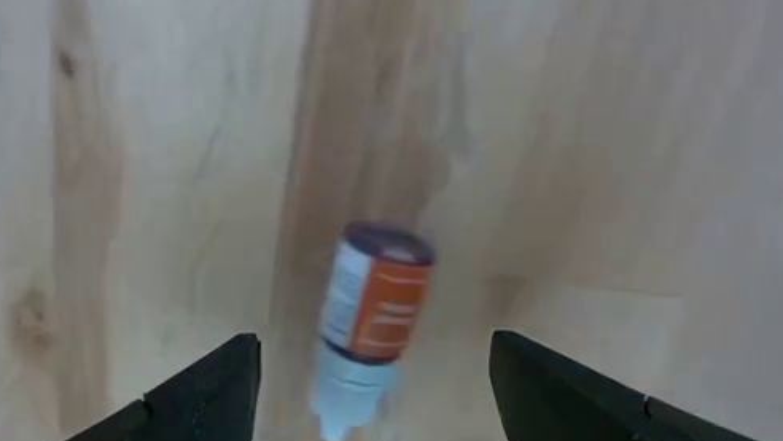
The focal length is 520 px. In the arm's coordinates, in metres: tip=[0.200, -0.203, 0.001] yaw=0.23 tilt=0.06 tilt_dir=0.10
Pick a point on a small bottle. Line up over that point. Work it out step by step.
Small bottle: at (366, 325)
Where the gripper would land: (371, 350)
Gap right in the picture: about -0.002 m
Gap up in the picture: about 0.011 m
Picture right, in the arm's axes = (cos(yaw), sin(yaw)) = (cos(0.23), sin(0.23)) = (0.974, 0.228)
Picture up, in the arm's axes = (-sin(yaw), cos(yaw)) = (-0.228, 0.974)
Move = gap right * picture right + gap up * picture up = -0.002 * (0.974, 0.228) + 0.011 * (-0.228, 0.974) = (-0.004, 0.010) m
Goal = tip + move = (0.200, -0.203) + (-0.004, 0.010) = (0.196, -0.193) m
Length of the move = sqrt((-0.004)^2 + 0.010^2) = 0.011 m
Already lined up (within 0.02 m)? 0.011 < 0.02, so yes
